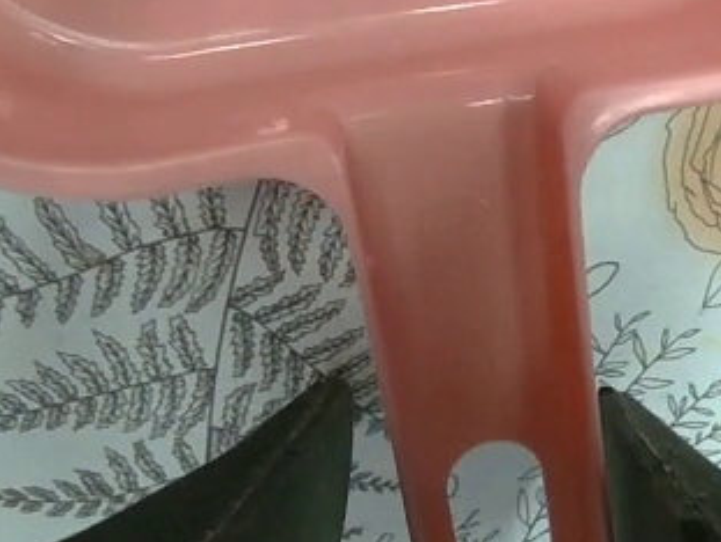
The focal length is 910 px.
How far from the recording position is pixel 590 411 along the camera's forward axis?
5.11 inches

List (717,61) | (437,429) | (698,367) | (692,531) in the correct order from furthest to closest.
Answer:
(698,367), (437,429), (717,61), (692,531)

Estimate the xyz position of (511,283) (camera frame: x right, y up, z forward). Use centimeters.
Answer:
(2.1, -0.2, 12.4)

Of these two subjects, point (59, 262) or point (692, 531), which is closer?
point (692, 531)

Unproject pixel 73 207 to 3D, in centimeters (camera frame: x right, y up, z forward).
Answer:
(-4.0, 0.9, 13.5)

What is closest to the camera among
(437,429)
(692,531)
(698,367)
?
(692,531)

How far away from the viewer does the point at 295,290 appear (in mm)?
143

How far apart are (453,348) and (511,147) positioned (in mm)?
30

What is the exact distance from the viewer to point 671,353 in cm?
15.2

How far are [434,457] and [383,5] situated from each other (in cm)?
6.5

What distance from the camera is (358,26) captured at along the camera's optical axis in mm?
124

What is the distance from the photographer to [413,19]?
0.124 meters

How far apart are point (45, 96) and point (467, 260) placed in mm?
57

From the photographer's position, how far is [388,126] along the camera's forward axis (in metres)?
0.115

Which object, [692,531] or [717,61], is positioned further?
[717,61]

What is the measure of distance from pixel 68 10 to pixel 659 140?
8.4 centimetres

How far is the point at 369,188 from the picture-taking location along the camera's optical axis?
0.118 metres

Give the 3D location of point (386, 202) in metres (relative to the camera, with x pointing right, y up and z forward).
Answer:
(0.004, 0.009, 0.119)

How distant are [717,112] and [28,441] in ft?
0.394

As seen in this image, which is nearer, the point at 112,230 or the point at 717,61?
the point at 717,61

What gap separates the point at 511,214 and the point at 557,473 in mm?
42

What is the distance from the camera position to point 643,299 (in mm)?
147

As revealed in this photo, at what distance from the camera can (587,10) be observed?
12.3 cm
